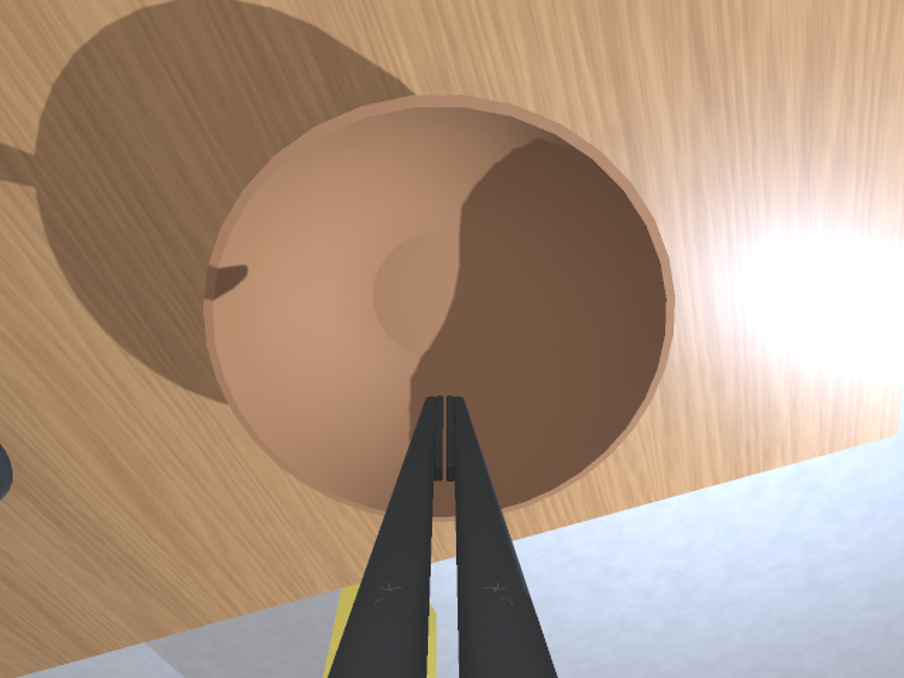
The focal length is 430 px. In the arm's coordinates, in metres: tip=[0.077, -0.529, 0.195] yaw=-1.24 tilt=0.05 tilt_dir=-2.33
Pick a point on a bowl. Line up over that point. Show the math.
Bowl: pixel (438, 298)
Spot straight below the gripper: (441, 290)
Offset right in the image ≈ -0.001 m
Offset up in the image ≈ -0.004 m
Image right, in the arm's axes = (cos(yaw), sin(yaw)) = (cos(-1.24), sin(-1.24)) = (0.325, -0.946)
Image up, in the arm's axes = (-sin(yaw), cos(yaw)) = (0.946, 0.325)
Move = offset right × image right + offset up × image up = -0.001 × (0.325, -0.946) + (-0.004) × (0.946, 0.325) = (-0.004, 0.000) m
Goal = tip + move = (0.077, -0.529) + (-0.004, 0.000) = (0.073, -0.529) m
Distance to move = √((-0.004)² + 0.000²) = 0.004 m
Lined up already (within 0.02 m)? 0.004 < 0.02, so yes
